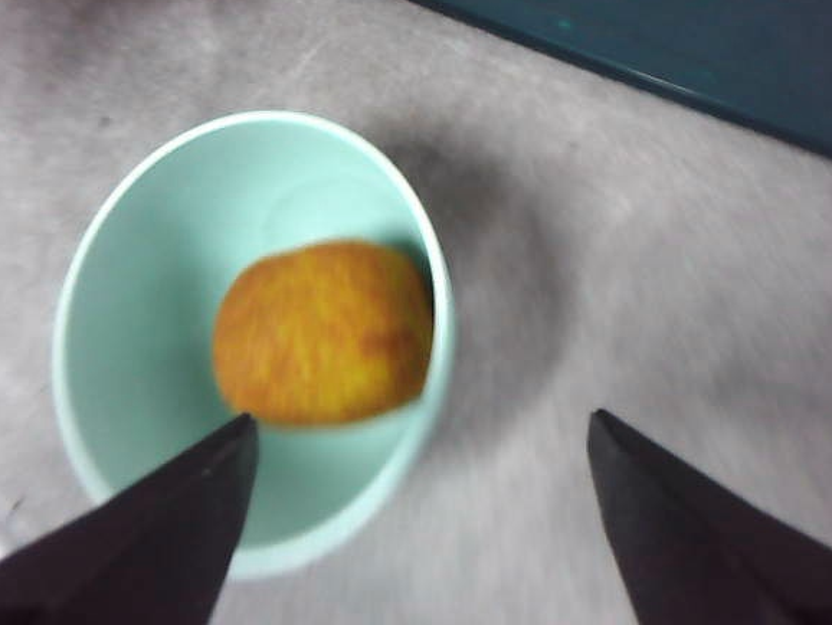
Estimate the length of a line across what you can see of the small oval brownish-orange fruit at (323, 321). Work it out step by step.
Physical size ~ 5.1 cm
Opposite edges: (323, 244), (323, 424)
Apparent size = 424 - 244 = 180 px
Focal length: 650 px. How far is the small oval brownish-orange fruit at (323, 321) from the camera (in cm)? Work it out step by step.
Depth = focal length * physical size / apparent size = 650 * 5.1 / 180 = 18.4 cm
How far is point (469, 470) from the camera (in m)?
0.202
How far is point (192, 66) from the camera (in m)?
0.269
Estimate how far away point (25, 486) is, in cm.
25.5
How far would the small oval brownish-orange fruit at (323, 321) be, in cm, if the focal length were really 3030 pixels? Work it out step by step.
Depth = focal length * physical size / apparent size = 3030 * 5.1 / 180 = 85.8 cm
